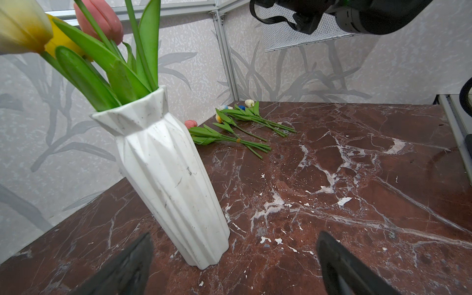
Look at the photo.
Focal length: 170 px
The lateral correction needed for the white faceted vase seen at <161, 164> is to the left.
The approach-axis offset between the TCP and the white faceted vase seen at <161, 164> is 8.0 centimeters.
